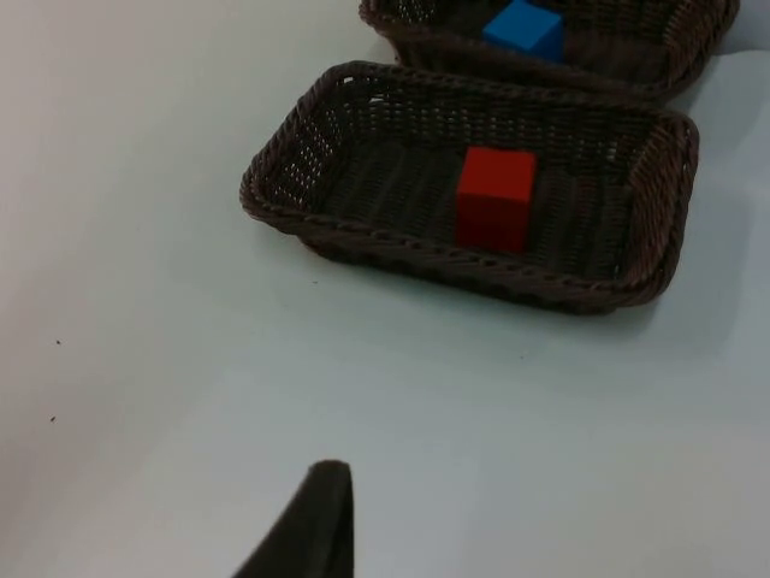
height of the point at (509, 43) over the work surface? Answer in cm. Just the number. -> 6.3
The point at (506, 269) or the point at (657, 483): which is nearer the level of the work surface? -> point at (657, 483)
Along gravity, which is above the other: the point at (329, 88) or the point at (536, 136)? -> point at (329, 88)
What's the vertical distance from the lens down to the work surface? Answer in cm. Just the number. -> 38.7
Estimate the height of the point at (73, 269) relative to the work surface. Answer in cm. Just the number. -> 0.0
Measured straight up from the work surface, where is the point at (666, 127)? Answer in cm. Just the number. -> 6.0
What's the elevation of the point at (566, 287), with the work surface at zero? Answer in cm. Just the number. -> 5.9
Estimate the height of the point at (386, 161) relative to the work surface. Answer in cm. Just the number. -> 1.6
